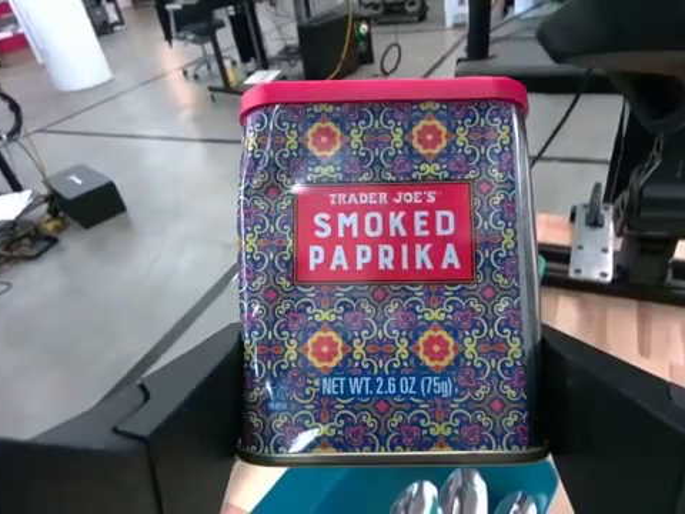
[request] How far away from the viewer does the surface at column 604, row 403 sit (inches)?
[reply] Around 3.0 in.
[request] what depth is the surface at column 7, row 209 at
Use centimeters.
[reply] About 277.6 cm.
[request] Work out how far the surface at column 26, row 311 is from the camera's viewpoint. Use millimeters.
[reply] It's roughly 2286 mm from the lens.
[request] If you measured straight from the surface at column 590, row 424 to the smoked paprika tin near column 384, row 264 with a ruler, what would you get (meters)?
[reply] The distance is about 0.046 m.
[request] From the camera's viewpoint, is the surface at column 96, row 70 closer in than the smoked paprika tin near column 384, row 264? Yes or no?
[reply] no
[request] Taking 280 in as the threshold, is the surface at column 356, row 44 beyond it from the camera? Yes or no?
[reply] no
